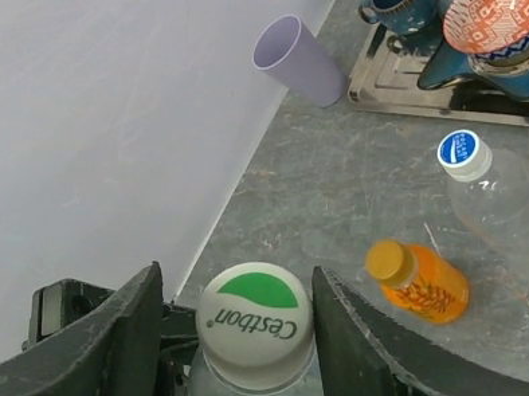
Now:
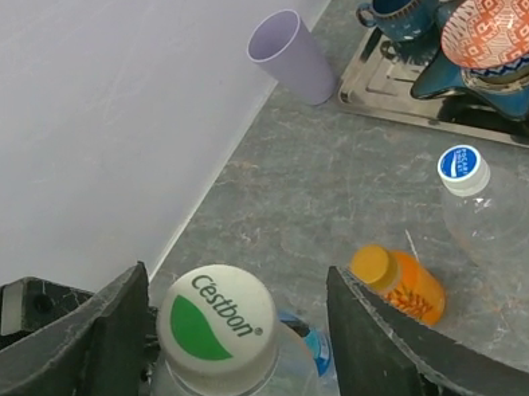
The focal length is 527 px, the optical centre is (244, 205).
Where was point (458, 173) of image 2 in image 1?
[458, 159]
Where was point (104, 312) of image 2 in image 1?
on the gripper
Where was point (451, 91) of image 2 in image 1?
[458, 79]
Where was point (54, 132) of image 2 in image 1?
[73, 157]
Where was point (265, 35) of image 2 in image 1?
[268, 42]
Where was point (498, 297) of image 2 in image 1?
[523, 283]
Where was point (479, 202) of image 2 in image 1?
[486, 185]
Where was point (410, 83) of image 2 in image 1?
[416, 75]
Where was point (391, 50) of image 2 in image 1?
[397, 44]
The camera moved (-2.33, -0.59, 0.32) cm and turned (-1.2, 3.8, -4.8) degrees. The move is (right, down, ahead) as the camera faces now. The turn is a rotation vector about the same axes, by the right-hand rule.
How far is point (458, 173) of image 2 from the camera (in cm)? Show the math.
In image 1: (458, 159)
Lens distortion: small
With the camera's turn undone = (458, 159) rotated by (1.2, -3.8, 4.8) degrees = (422, 165)
Parallax in x = 422 - 458 = -36 px
Pixels from centre = 422 - 244 = 178 px
Depth = (focal length × move right - pixels from centre × move ahead) / parallax = (527 × (-2.33) - 178 × 0.32) / (-36) = (-1227.91 - 56.96) / (-36) = -1284.87 / (-36) = 35.7 cm
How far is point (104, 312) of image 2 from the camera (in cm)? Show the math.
In image 1: it moves with the camera, so can't triangulate
Estimated depth ≈ 10.8 cm
